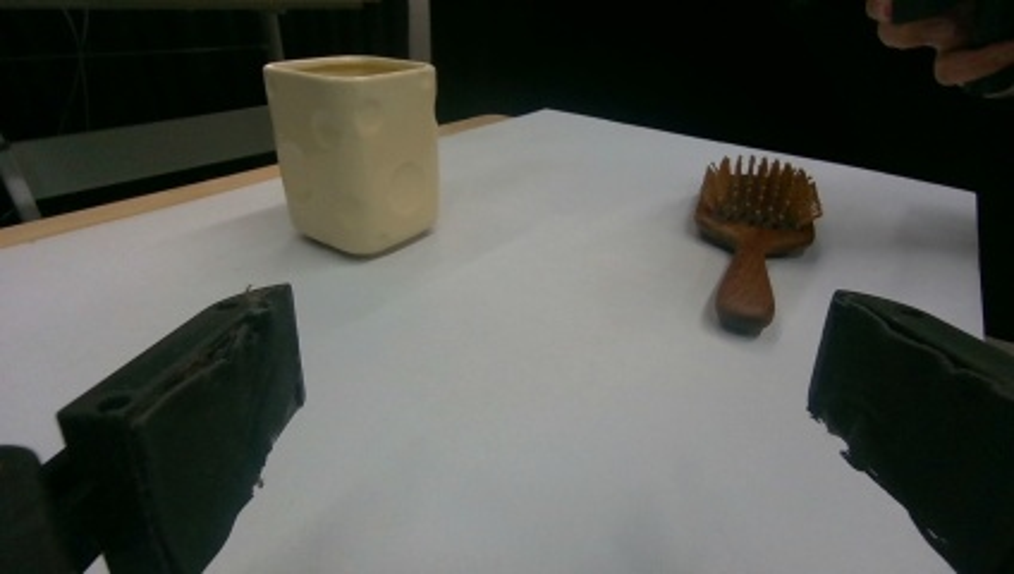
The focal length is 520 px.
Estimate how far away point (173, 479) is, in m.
0.061
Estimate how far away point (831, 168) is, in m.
0.543
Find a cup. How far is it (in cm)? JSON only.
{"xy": [357, 156], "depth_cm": 29.4}
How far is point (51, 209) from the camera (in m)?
1.424
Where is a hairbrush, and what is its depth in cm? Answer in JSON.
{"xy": [752, 221], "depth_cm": 36.9}
